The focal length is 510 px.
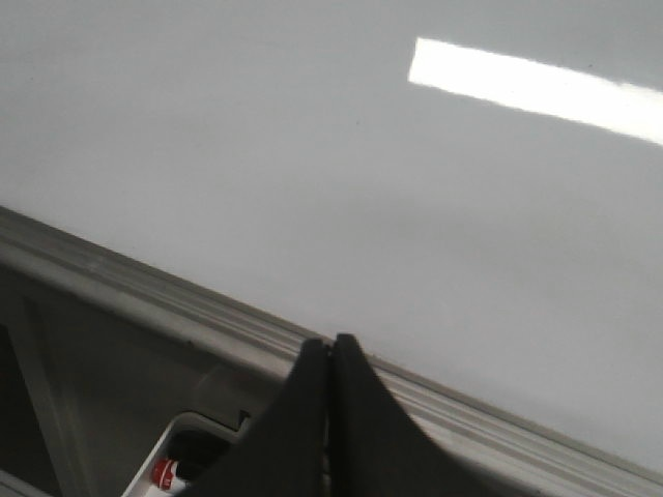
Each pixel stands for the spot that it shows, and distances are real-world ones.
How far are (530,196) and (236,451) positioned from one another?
13.0 cm

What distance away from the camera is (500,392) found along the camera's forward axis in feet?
0.530

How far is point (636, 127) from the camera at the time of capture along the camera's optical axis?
0.543ft

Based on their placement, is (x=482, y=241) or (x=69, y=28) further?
(x=69, y=28)

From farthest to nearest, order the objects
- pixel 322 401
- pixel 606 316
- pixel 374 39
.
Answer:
pixel 374 39
pixel 606 316
pixel 322 401

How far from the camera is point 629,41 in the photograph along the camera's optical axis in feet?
0.550

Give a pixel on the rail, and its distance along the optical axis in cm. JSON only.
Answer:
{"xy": [125, 285], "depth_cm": 17.6}

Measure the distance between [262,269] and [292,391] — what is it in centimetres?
9.1

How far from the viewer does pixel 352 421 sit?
8.0 cm

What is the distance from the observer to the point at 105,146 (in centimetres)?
19.1

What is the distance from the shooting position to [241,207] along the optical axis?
7.07 inches

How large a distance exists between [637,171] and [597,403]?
0.245ft

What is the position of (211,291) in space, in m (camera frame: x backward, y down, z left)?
(-0.176, 0.019, 0.043)

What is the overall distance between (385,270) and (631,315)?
0.077 meters

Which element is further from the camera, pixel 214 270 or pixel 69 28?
pixel 69 28

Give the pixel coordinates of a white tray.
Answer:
(171,446)

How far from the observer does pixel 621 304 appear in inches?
6.31

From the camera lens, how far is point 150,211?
18.5 cm

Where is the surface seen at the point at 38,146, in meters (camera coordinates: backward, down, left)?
(-0.196, -0.035, 0.114)
